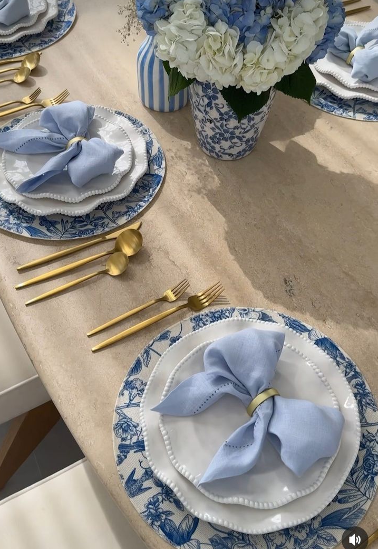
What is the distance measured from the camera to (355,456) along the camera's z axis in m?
0.63

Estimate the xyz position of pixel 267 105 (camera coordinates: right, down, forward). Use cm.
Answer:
(14, -30, 89)

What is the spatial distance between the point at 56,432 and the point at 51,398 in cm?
100

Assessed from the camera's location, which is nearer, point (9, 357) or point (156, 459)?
point (156, 459)

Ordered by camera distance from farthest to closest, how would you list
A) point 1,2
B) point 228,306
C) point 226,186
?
point 1,2 → point 226,186 → point 228,306

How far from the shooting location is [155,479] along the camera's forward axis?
2.07 feet

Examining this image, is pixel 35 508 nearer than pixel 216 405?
No

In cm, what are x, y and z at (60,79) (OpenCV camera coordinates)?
(-29, -43, 112)

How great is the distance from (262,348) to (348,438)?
0.16m

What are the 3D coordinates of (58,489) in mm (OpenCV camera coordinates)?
(-244, 401, 940)

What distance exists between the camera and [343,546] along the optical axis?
0.59 meters

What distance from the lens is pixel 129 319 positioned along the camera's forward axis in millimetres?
776

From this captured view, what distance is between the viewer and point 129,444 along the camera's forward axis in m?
0.66

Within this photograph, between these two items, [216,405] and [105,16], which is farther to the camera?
[105,16]

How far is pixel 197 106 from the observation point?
0.91 meters

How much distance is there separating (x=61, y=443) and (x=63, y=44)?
3.80 feet

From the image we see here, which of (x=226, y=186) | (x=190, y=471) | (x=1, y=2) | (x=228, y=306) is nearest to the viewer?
(x=190, y=471)

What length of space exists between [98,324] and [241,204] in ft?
1.16

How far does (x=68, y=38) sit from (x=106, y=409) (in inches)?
36.7

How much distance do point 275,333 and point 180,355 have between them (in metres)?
0.14

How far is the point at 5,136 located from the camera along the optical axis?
2.96ft

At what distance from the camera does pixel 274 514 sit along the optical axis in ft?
1.94

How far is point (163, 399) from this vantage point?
65cm
